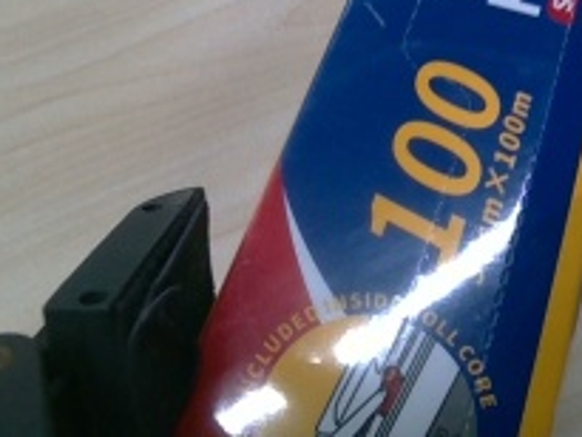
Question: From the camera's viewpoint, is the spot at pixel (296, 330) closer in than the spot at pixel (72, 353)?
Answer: No

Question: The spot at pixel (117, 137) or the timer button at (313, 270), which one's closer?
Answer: Not in the image

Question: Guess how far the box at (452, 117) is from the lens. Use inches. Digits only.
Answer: 3.9

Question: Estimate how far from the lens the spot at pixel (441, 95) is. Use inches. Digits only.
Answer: 3.9

